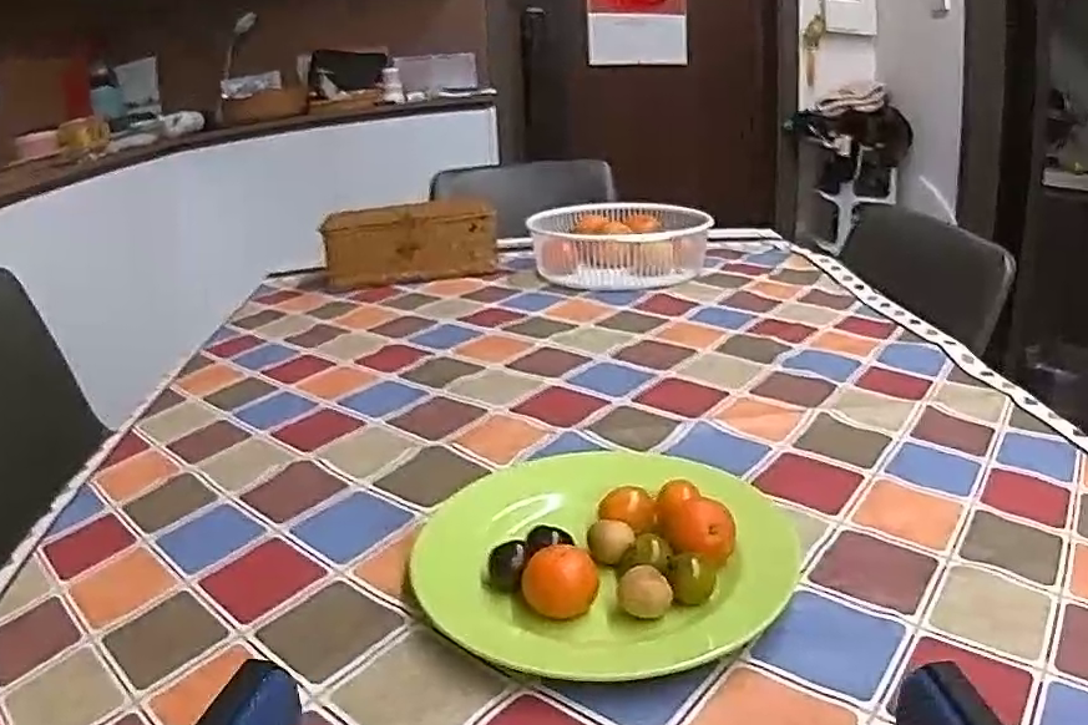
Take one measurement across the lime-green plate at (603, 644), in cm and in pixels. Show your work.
Real size ~ 21.6 cm
Opposite edges: (409, 566), (799, 566)
Apparent size = 799 - 409 = 390 px
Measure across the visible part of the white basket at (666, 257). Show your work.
Real size ~ 23.0 cm
Opposite edges: (534, 246), (706, 246)
Apparent size = 706 - 534 = 172 px
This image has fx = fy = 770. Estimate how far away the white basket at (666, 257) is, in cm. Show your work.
Distance = focal length * real size / apparent size = 770 * 23.0 / 172 = 103.0 cm
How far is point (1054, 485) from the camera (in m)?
0.51
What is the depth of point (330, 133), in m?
1.85
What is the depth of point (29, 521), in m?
0.88
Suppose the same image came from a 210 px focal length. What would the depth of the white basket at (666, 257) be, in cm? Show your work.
Distance = focal length * real size / apparent size = 210 * 23.0 / 172 = 28.1 cm
